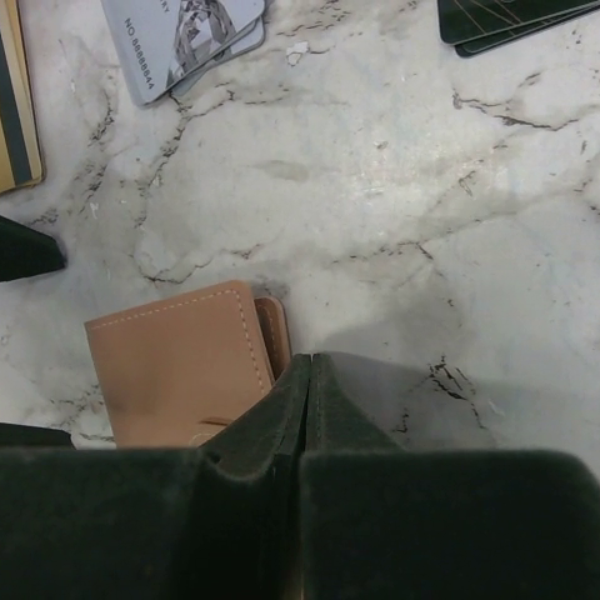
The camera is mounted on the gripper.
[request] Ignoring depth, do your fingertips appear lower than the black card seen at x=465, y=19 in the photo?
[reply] Yes.
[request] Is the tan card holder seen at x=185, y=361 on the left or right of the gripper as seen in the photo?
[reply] Left, judging by the image.
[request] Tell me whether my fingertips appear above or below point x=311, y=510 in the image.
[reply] In the image, the fingertips are above point x=311, y=510.
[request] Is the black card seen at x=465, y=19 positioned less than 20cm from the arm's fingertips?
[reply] yes
